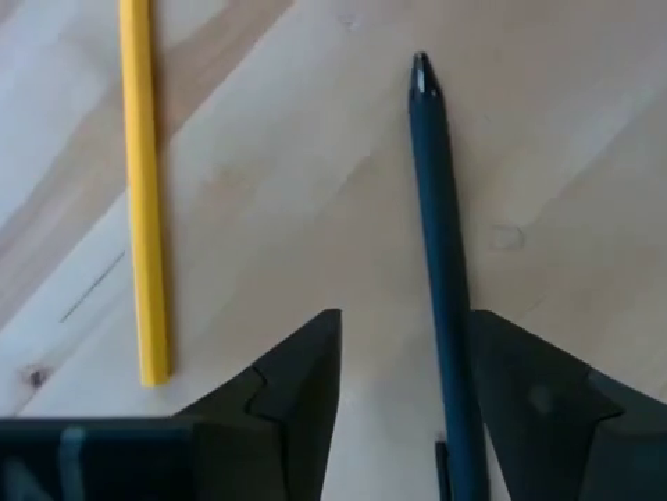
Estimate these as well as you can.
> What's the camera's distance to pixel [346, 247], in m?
0.122 m or so.
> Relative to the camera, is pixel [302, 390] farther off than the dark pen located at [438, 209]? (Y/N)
N.
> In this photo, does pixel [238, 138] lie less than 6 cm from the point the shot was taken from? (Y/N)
N.
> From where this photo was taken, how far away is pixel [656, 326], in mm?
The camera is 111 mm from pixel [656, 326].
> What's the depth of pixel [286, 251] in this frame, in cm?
I'd estimate 12.4 cm.
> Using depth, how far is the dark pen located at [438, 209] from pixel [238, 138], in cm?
About 5.7 cm.
